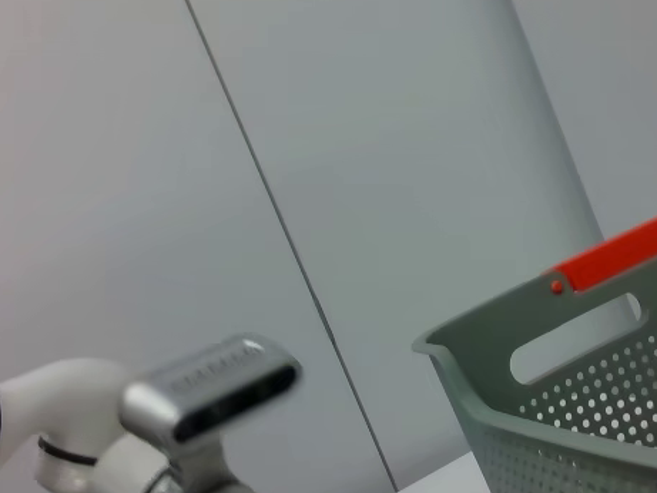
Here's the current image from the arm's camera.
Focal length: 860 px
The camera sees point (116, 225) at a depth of 0.862 m.
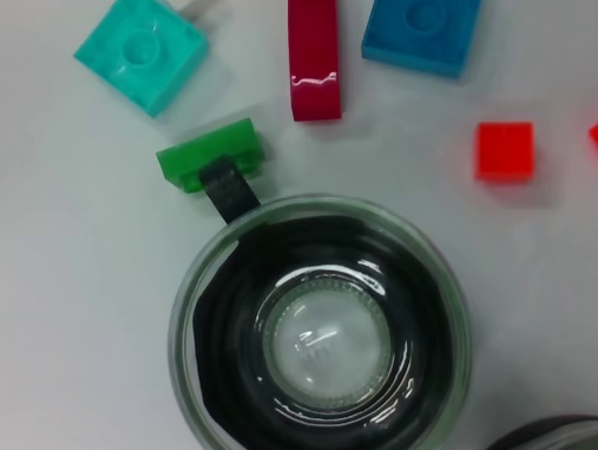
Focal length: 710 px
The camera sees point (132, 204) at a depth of 0.232 m.
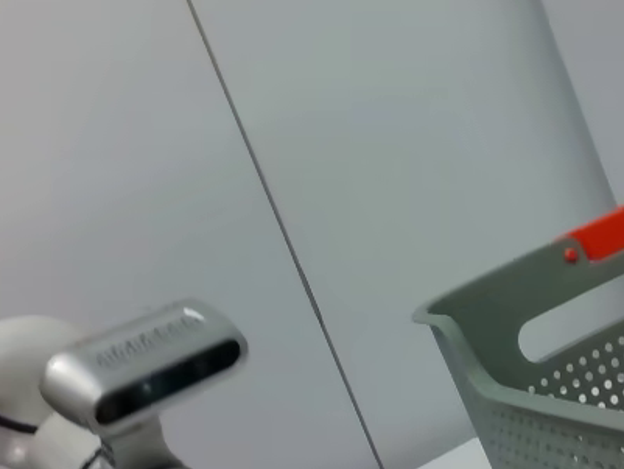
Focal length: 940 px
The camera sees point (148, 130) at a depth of 0.872 m.
